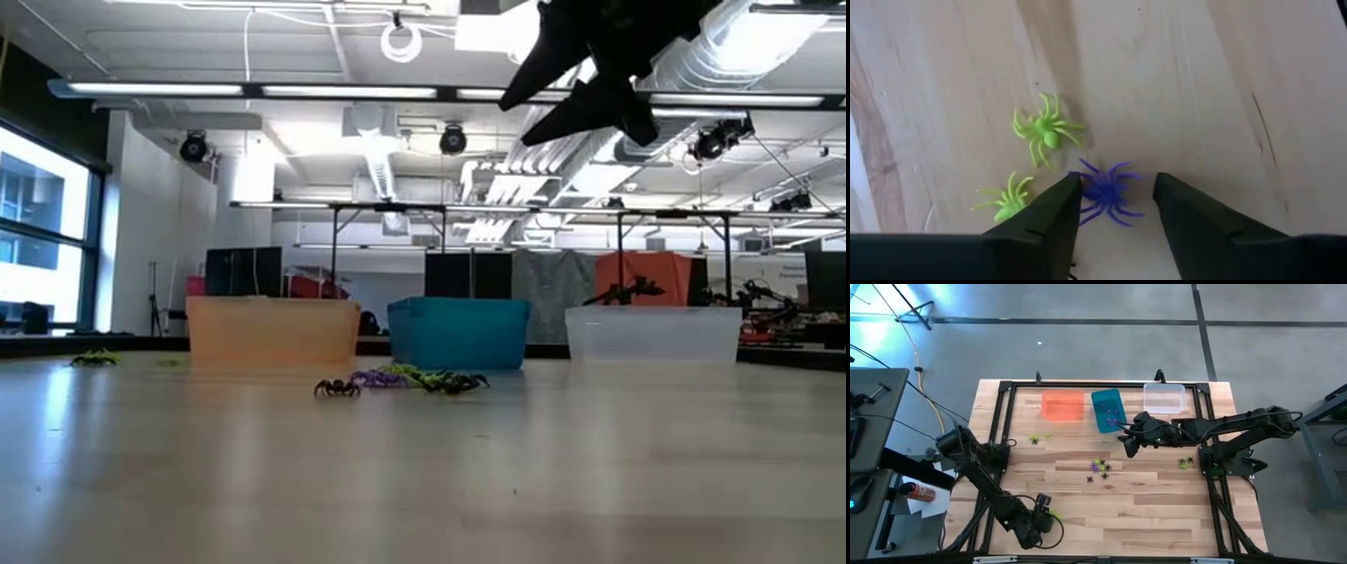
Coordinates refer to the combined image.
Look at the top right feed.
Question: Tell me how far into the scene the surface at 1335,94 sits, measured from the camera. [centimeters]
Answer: approx. 9.6 cm

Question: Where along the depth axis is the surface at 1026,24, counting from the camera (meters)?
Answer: approx. 0.107 m

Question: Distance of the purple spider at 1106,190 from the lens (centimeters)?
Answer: approx. 10.1 cm

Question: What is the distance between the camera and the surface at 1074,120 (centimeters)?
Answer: approx. 10.4 cm

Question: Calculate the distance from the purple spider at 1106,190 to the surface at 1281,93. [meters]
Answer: approx. 0.078 m

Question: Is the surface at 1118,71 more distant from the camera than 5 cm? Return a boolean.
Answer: true

